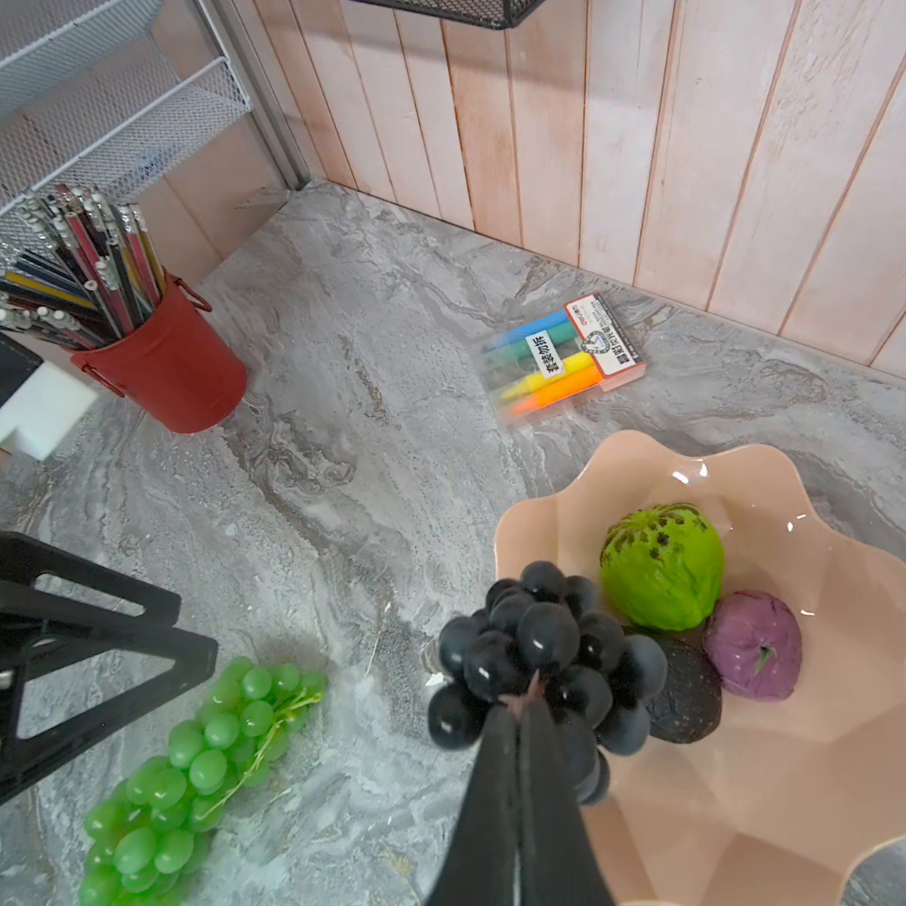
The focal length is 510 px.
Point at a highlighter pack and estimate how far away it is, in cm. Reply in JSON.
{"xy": [562, 356], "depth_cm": 44.8}
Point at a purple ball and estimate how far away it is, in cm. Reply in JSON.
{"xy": [753, 633], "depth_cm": 28.3}
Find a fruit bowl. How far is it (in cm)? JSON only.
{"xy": [749, 816], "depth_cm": 27.4}
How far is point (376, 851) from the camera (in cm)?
30.9
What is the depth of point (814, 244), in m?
0.40
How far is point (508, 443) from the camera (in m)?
0.43
